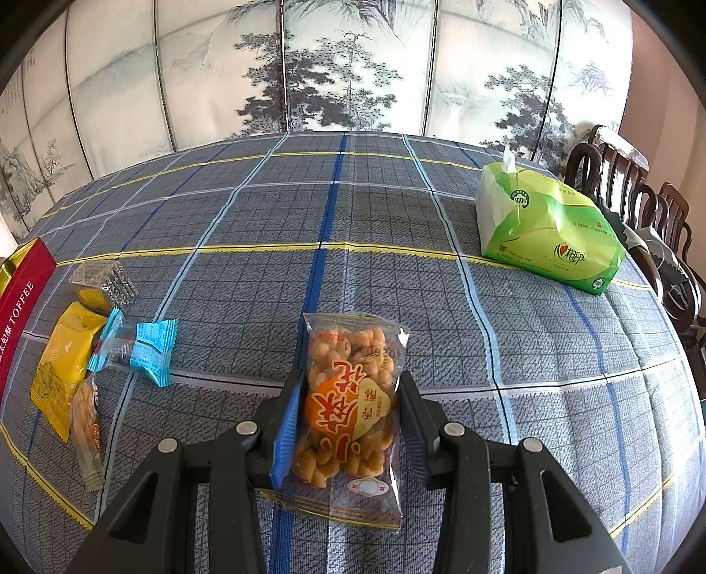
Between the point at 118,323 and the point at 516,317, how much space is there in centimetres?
24.9

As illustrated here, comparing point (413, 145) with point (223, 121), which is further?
point (223, 121)

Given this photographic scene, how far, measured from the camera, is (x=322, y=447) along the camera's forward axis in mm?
92

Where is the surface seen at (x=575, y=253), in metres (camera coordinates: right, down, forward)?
(0.173, -0.040, 0.149)

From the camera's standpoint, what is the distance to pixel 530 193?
158mm

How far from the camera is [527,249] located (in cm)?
16.5

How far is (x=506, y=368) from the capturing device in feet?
0.42

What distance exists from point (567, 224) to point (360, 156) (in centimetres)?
26.8

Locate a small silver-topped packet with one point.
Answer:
(106, 282)

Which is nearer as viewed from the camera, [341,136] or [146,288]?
[146,288]

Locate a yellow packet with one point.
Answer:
(66, 353)

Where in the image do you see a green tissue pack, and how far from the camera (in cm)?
(547, 234), 15.3 cm

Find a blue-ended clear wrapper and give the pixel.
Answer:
(137, 349)

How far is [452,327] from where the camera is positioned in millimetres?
147

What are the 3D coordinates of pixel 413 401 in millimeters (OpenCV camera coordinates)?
(23, 34, 91)

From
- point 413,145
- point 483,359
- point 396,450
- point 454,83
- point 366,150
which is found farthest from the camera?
point 454,83

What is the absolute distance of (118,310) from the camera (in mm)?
123

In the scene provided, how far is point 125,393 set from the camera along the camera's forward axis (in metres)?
0.11

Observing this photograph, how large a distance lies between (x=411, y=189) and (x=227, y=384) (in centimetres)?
24.7

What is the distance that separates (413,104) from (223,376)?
3.290 ft

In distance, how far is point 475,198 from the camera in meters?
0.24
